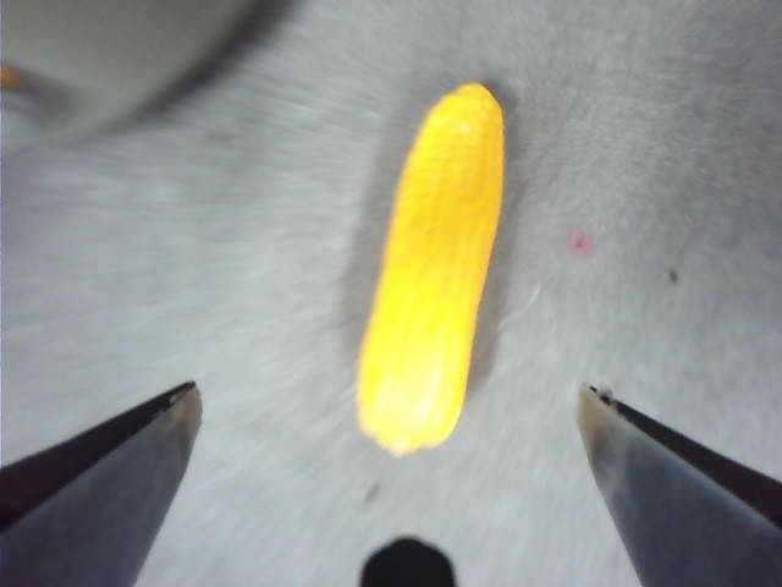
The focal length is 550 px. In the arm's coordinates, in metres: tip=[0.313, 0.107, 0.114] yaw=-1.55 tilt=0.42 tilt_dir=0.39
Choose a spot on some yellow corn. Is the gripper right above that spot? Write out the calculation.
Yellow corn: pixel (413, 366)
Where the gripper would land: (427, 367)
Error right in the image: about -0.005 m
Error up in the image: about 0.000 m
Image right, in the arm's axes = (cos(yaw), sin(yaw)) = (cos(-1.55), sin(-1.55)) = (0.021, -1.000)
Image up, in the arm's axes = (-sin(yaw), cos(yaw)) = (1.000, 0.021)
Move = error right * image right + error up * image up = -0.005 * (0.021, -1.000) + 0.000 * (1.000, 0.021) = (0.000, 0.005) m
Goal = tip + move = (0.313, 0.107) + (0.000, 0.005) = (0.313, 0.112) m
Distance to move = sqrt(0.000^2 + 0.005^2) = 0.005 m
Lined up (within 0.02 m)? 0.005 < 0.02, so yes
